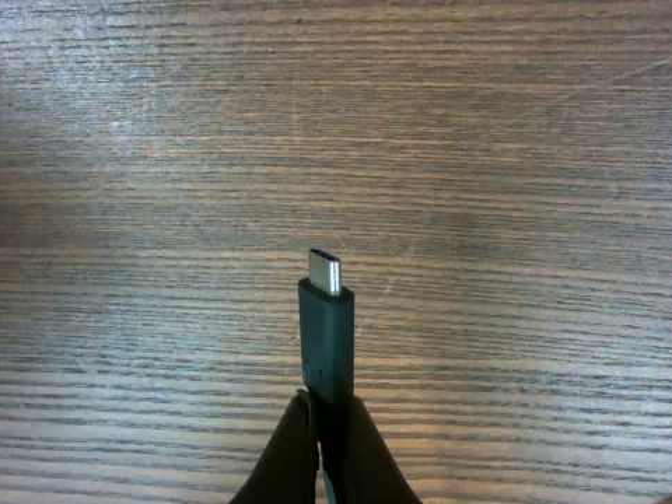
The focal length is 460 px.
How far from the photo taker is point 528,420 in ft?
0.468

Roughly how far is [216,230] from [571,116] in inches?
3.93

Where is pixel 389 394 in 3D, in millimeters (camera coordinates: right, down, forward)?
(17, 45, 145)

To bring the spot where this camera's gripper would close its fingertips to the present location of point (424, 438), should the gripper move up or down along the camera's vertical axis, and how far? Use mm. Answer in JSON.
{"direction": "down", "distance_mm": 27}

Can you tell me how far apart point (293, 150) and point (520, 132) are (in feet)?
0.193

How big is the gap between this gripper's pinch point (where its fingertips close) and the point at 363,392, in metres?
0.053

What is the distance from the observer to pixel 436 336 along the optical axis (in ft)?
0.448

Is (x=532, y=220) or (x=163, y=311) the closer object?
(x=532, y=220)

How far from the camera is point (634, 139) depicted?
0.113 m

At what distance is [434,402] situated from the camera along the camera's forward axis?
14.4 centimetres

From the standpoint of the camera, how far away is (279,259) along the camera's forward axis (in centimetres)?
13.4

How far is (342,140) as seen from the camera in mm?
121

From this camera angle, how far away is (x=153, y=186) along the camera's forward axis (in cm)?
13.1

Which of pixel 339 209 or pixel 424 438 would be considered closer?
pixel 339 209

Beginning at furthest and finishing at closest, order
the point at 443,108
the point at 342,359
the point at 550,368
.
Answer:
the point at 550,368 → the point at 443,108 → the point at 342,359

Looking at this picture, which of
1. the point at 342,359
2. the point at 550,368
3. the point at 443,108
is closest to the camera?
the point at 342,359

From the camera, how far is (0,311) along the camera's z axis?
0.151m

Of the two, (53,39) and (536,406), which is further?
(536,406)

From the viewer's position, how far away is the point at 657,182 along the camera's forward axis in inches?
4.57

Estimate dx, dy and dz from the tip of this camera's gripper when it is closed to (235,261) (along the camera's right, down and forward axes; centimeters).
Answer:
(-2.8, -3.2, 4.1)

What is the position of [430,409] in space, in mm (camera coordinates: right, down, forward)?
(30, 50, 145)

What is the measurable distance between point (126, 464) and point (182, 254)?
9.0 cm

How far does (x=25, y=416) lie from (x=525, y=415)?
0.176m

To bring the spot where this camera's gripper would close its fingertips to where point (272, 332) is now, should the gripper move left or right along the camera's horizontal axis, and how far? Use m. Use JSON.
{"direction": "left", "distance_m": 0.018}

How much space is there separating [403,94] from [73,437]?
0.166 m

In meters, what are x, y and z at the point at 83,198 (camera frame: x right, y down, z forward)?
(-0.076, -0.016, 0.134)

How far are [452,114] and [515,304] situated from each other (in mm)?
57
